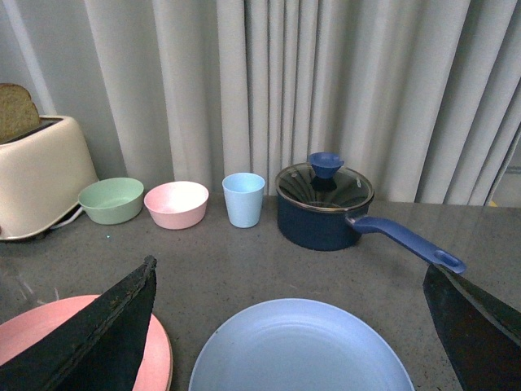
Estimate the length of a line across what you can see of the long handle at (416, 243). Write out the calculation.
Physical size ≈ 16.2 cm
Opposite edges: (356, 218), (466, 265)
Size in pixels = sqrt((466 - 356)^2 + (265 - 218)^2) = 120 px
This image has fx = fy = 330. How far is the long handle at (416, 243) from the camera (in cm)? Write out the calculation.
Distance = focal length * physical size / size in pixels = 330 * 16.2 / 120 = 44.5 cm
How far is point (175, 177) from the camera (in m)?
0.710
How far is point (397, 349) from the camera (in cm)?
38.8
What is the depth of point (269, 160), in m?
0.656
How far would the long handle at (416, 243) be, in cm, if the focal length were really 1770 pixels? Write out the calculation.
Distance = focal length * physical size / size in pixels = 1770 * 16.2 / 120 = 238.9 cm
